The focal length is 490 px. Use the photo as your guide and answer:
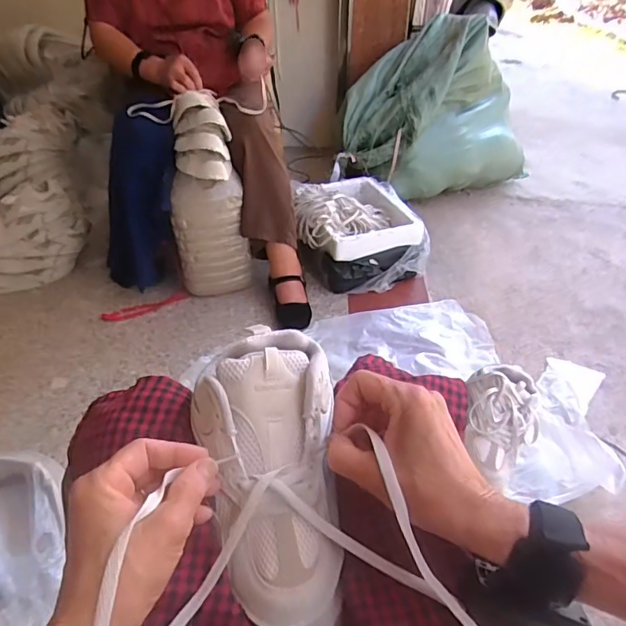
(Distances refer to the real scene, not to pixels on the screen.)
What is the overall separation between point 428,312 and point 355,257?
8.94 inches

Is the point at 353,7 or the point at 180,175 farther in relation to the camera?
the point at 353,7

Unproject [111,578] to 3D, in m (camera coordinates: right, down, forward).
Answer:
(-0.107, 0.141, 0.261)

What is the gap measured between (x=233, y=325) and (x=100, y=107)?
90.7 centimetres

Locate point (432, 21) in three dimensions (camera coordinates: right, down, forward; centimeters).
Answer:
(41.1, -100.6, 169.0)

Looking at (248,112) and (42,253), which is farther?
(42,253)

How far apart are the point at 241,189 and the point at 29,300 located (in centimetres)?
64.9

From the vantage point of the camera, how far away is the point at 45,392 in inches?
40.92

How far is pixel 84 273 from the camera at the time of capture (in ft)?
4.482

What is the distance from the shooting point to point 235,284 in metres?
1.263

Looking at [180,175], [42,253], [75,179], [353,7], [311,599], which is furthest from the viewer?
[353,7]

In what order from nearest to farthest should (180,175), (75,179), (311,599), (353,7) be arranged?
(311,599) → (180,175) → (75,179) → (353,7)

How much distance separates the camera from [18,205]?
1209 millimetres

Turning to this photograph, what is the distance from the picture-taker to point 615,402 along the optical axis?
1.101 m

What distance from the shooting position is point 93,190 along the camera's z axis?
149.8cm

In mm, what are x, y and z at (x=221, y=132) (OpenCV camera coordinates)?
(-201, -395, 1072)

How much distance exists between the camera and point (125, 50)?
3.795ft

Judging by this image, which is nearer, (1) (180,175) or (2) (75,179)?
(1) (180,175)

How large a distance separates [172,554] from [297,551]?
0.098 meters

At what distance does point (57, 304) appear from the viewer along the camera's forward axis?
127.2 centimetres

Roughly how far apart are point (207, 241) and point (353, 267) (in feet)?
1.204

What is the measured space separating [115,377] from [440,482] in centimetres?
91.7

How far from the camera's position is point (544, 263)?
4.939 ft
